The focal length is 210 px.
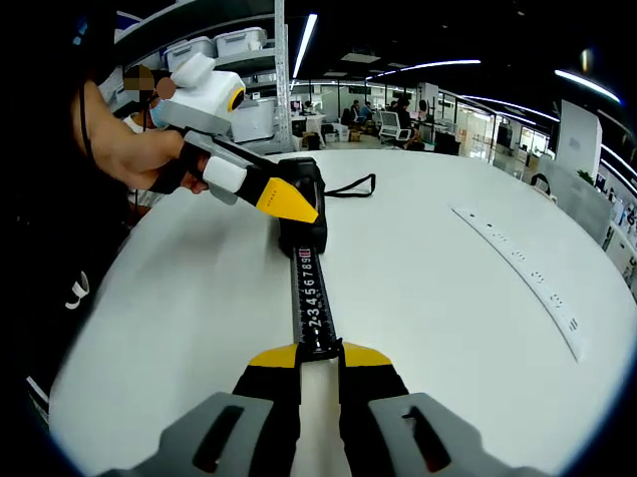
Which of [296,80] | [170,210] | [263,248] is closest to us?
[263,248]

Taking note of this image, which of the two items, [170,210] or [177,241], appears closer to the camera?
[177,241]

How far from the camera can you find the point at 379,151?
2.031 ft

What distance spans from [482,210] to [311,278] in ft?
1.058

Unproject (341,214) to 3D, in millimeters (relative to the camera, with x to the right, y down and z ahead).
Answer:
(30, -31, 276)

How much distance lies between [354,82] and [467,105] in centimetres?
335.7

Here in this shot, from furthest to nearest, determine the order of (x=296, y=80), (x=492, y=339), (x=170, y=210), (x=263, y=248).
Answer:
1. (x=296, y=80)
2. (x=170, y=210)
3. (x=263, y=248)
4. (x=492, y=339)

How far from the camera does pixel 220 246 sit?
228 mm

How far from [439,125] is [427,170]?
4798mm

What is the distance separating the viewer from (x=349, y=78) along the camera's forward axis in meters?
4.761

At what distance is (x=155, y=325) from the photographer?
13.4 centimetres

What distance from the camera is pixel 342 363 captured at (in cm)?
8.8

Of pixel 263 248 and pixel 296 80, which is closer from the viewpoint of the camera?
pixel 263 248

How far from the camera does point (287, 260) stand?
0.205 metres

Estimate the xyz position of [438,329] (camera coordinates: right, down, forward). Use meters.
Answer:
(0.090, 0.068, 0.130)

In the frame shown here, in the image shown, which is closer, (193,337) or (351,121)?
(193,337)

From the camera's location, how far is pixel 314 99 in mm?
5052

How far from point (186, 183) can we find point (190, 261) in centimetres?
8.6

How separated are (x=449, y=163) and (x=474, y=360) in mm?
632

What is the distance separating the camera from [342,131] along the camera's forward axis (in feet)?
14.320

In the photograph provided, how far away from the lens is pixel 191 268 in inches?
7.74

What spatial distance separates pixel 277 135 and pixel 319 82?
527.0 cm

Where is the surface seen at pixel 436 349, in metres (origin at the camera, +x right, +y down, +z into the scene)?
(0.083, 0.077, 0.117)
